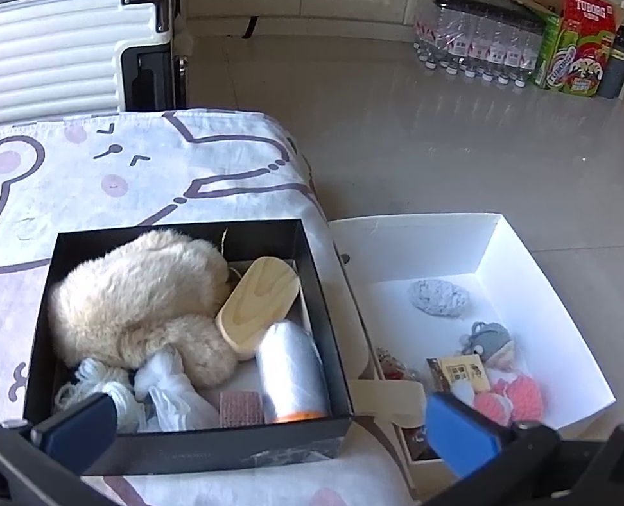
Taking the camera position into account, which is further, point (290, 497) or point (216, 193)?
point (216, 193)

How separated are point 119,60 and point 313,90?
2.141 feet

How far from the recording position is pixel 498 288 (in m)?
0.651

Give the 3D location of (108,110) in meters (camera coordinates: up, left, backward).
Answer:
(0.205, 0.284, -0.611)

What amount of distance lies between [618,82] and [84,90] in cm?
179.8

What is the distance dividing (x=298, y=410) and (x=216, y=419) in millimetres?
55

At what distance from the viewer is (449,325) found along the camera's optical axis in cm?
62.3

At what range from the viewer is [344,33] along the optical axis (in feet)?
4.758

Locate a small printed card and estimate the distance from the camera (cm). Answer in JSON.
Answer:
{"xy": [461, 372], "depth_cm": 55.0}

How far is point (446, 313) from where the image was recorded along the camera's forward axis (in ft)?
2.073

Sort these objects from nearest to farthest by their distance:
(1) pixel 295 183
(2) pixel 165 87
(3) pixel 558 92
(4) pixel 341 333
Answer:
(4) pixel 341 333, (1) pixel 295 183, (2) pixel 165 87, (3) pixel 558 92

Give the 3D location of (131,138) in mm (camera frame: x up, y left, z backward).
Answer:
(149, 229, -572)

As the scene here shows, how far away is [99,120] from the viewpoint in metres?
0.587

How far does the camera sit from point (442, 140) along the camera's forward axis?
1.040 m

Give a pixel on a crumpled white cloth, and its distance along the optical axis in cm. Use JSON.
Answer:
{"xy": [169, 385], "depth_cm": 30.1}

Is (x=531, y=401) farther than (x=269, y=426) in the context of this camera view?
Yes

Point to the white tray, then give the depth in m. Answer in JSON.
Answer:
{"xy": [518, 304], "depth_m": 0.605}

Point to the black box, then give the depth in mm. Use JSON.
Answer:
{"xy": [195, 453], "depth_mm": 264}

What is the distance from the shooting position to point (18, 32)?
1.612ft

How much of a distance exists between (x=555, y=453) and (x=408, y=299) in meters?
0.577

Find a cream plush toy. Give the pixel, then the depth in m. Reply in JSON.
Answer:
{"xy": [137, 302], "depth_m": 0.305}

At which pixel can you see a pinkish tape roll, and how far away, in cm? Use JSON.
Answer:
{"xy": [240, 408], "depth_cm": 29.2}

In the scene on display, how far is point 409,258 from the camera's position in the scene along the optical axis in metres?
0.660
